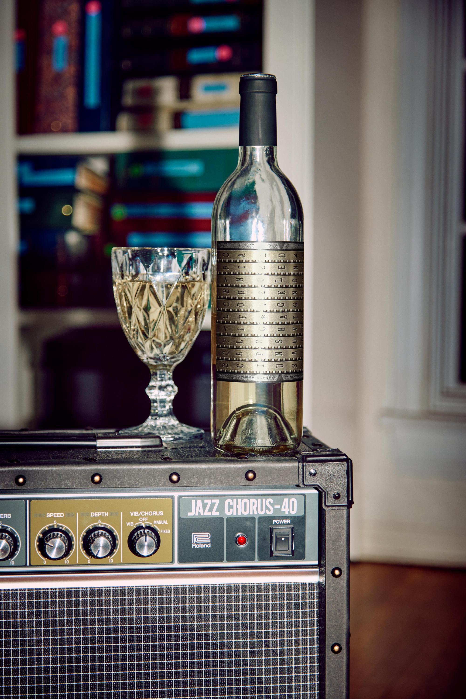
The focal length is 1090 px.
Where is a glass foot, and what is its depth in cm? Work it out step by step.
Location: (166, 430)
Endpoints: (119, 430), (203, 433)
Size in the image = √((203 - 119)² + (433 - 430)²) = 84 px
True size ≈ 7.1 cm
Depth = focal length · true size / size in the image = 1090 · 7.1 / 84 = 92.1 cm
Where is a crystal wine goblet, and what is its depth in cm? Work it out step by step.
Location: (162, 321)
Endpoints: (159, 247), (165, 442)
Size in the image = √((165 - 159)² + (442 - 247)²) = 195 px
True size ≈ 16.2 cm
Depth = focal length · true size / size in the image = 1090 · 16.2 / 195 = 90.6 cm
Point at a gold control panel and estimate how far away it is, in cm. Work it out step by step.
Location: (101, 531)
Endpoints: (31, 532), (172, 530)
Size in the image = √((172 - 31)² + (532 - 530)²) = 141 px
True size ≈ 10.7 cm
Depth = focal length · true size / size in the image = 1090 · 10.7 / 141 = 82.7 cm
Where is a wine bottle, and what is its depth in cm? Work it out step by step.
Location: (256, 288)
Endpoints: (256, 451), (259, 73)
Size in the image = √((259 - 256)² + (451 - 73)²) = 378 px
True size ≈ 30.1 cm
Depth = focal length · true size / size in the image = 1090 · 30.1 / 378 = 86.8 cm
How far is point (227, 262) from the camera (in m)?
0.857
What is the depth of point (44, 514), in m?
0.822
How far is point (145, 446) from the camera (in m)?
0.869
